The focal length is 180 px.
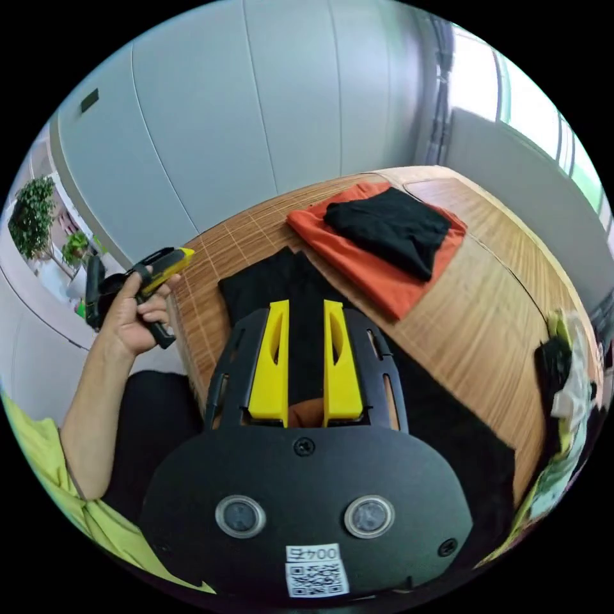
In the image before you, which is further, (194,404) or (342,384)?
(194,404)

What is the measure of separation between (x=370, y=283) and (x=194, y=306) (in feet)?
1.161

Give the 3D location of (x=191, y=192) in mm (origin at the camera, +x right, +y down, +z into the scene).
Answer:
(-644, -667, 749)

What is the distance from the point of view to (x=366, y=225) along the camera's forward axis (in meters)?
0.351

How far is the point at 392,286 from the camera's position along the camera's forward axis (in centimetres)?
29.4

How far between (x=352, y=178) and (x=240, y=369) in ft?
2.459

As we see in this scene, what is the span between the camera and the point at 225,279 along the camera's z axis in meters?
0.350

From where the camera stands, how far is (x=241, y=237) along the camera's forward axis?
41.9 cm

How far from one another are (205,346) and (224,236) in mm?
294

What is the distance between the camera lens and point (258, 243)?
40.3 cm

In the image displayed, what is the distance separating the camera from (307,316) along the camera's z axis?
0.295 meters

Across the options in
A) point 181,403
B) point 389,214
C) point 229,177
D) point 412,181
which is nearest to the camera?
point 181,403

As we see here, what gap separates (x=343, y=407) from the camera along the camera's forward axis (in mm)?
60

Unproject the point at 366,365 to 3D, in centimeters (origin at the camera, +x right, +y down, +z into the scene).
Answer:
(2.7, 2.4, 7.5)

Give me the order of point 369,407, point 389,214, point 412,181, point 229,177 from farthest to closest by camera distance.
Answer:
point 229,177 → point 412,181 → point 389,214 → point 369,407

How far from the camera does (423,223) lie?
1.149ft

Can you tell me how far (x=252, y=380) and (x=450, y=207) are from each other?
2.656 feet

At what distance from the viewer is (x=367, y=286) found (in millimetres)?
302

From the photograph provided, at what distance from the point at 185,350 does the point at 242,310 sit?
143mm

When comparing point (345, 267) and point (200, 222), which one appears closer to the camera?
point (345, 267)

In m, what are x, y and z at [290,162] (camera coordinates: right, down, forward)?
(-0.103, -0.968, 0.924)

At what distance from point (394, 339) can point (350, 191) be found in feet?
1.399
